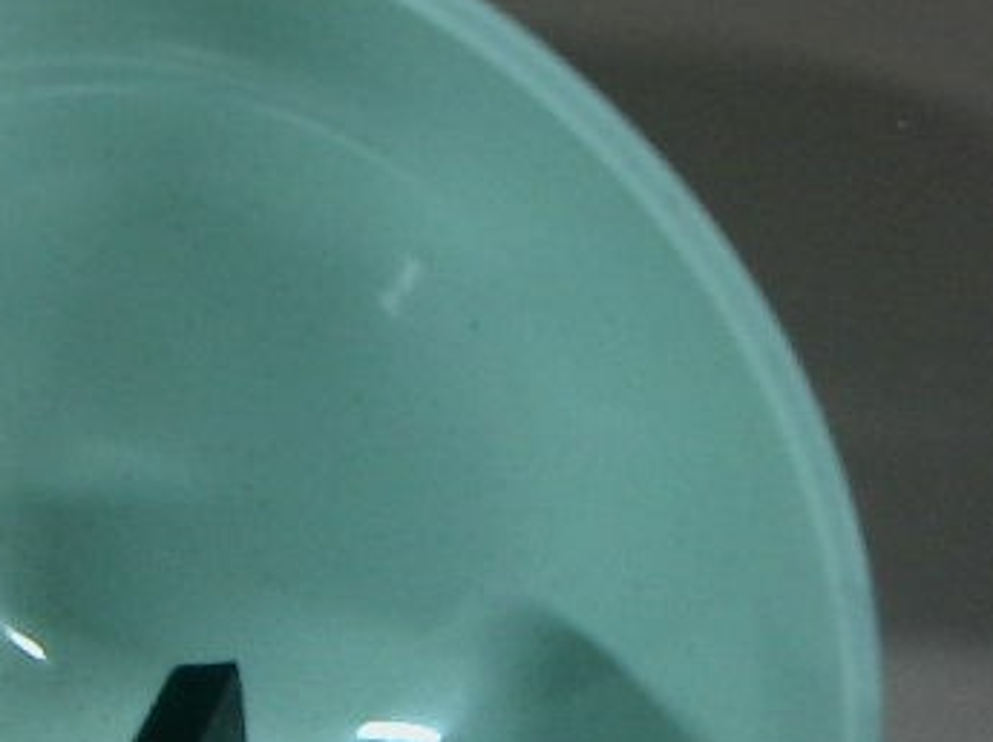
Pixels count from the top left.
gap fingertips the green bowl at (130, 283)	0.080 m
